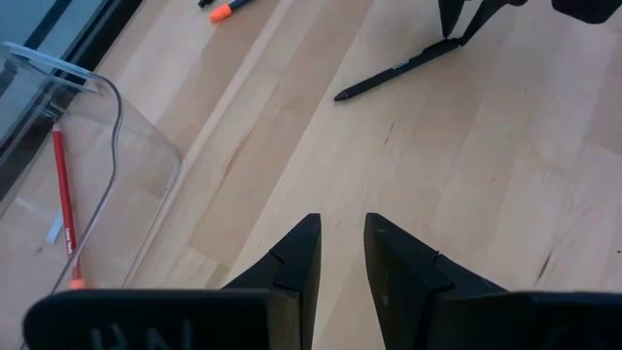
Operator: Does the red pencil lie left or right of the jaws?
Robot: Left
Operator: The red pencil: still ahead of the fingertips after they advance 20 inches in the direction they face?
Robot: Nope
